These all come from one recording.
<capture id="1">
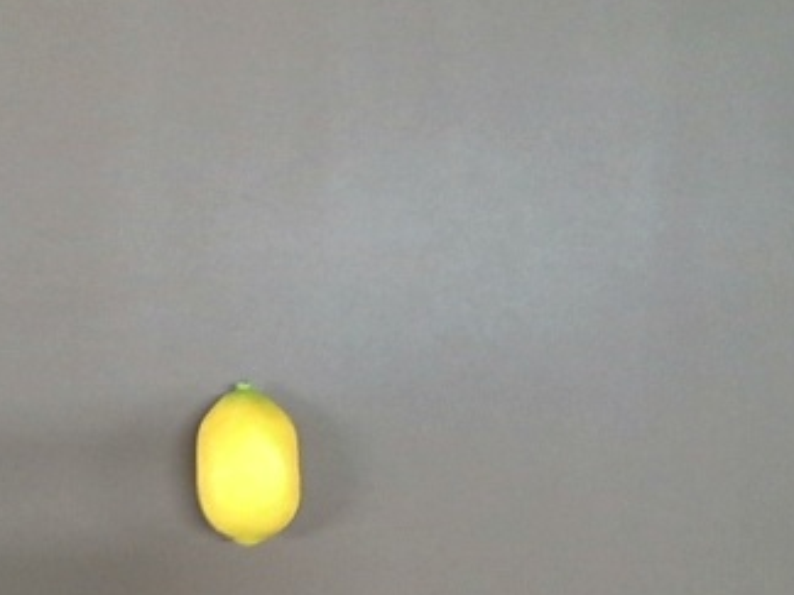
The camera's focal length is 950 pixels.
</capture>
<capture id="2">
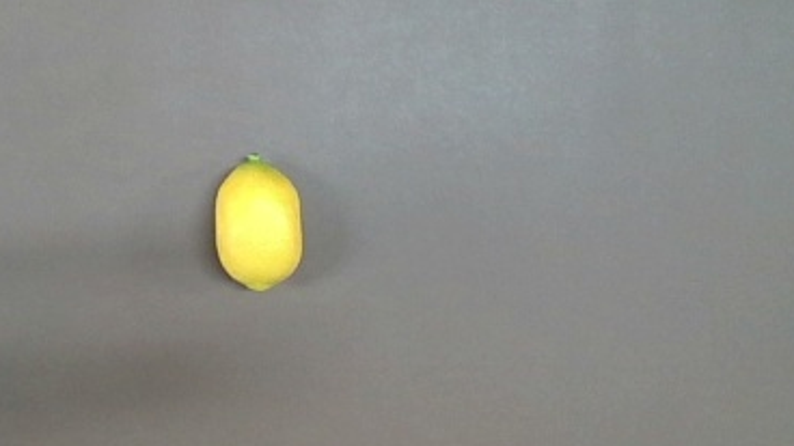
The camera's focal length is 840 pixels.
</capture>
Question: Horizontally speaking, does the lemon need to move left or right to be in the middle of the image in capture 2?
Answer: Right.

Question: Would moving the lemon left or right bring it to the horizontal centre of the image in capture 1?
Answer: Right.

